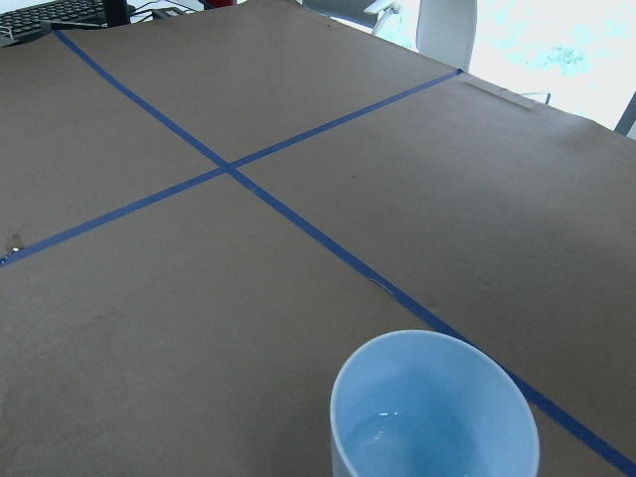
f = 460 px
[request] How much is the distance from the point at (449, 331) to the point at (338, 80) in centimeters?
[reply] About 42.4 centimeters.
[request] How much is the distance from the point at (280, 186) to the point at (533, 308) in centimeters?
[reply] About 23.7 centimeters.
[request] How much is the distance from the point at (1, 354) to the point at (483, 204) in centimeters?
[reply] About 39.7 centimeters.
